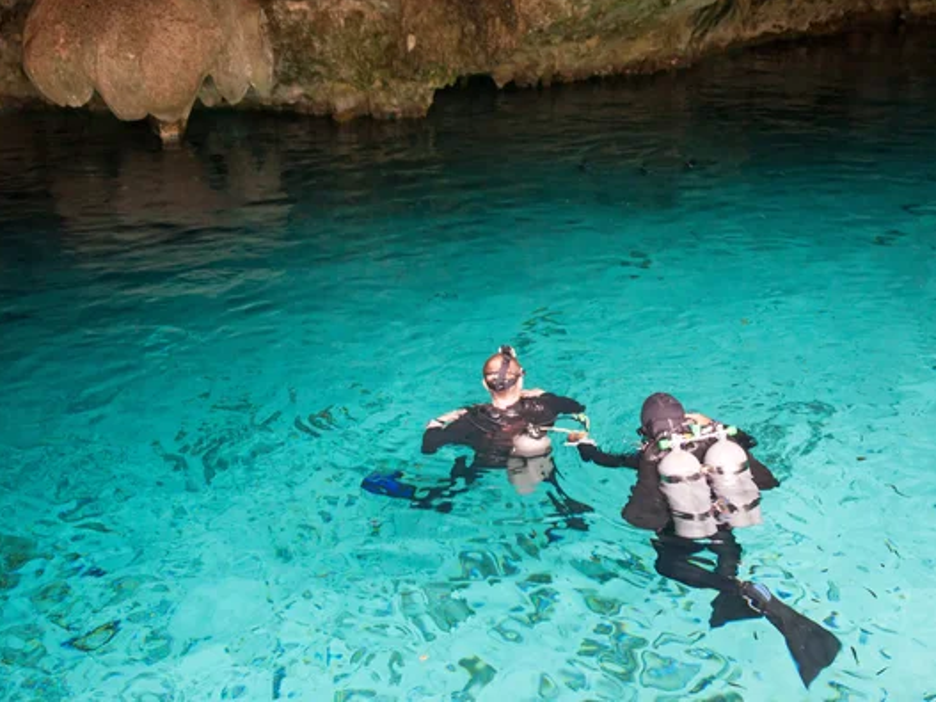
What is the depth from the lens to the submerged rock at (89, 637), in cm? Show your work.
Edge pixels: (66, 646), (119, 621)
Physical size parallel to the image plane ≈ 31.6 cm
Size in pixels = √((119 − 66)² + (646 − 621)²) = 59 px
Focal length ≈ 900 px
Depth = focal length × physical size / size in pixels = 900 × 31.6 / 59 = 482.0 cm
